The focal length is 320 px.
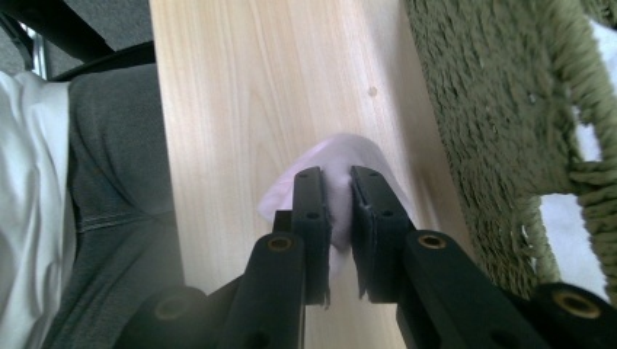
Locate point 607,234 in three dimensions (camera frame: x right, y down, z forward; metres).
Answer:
(0.073, 0.015, 0.076)

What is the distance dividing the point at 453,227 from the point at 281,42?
0.165 meters

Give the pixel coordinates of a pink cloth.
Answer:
(342, 156)

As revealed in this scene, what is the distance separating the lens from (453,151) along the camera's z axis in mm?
176

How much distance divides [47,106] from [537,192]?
1.342ft

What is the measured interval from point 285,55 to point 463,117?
12.5cm

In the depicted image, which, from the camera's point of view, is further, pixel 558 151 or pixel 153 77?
pixel 153 77

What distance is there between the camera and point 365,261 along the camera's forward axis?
8.2cm

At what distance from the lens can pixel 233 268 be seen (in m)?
0.210

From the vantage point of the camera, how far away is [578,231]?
0.488ft

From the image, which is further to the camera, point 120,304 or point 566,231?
point 120,304

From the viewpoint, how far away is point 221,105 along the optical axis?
8.84 inches

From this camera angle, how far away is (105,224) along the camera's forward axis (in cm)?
31.8

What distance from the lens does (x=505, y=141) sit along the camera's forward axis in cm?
11.8

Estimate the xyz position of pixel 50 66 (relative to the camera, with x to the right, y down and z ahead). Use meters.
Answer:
(-0.925, -0.388, 1.127)

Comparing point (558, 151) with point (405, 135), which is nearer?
point (558, 151)

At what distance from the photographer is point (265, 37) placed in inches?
8.83

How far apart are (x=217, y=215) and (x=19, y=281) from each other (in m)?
0.194
